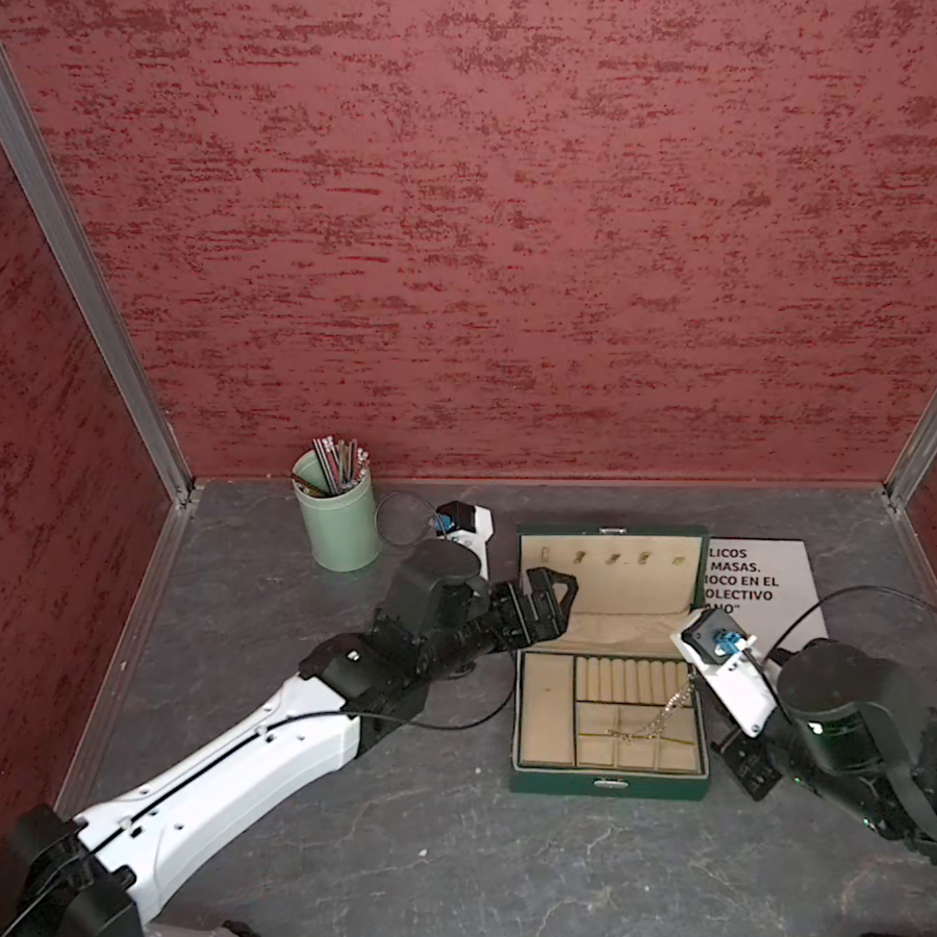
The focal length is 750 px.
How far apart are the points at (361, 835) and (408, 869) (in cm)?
7.0
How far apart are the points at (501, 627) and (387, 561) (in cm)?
48.0
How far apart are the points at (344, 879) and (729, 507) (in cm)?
78.4
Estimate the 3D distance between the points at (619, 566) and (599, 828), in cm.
31.1
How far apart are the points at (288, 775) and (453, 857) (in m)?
0.409
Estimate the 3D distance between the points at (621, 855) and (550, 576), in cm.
37.6
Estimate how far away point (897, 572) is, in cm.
113.9
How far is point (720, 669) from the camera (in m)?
0.517
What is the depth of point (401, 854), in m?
0.862
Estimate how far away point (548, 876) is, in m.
0.848
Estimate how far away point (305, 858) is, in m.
0.860
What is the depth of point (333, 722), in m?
0.530
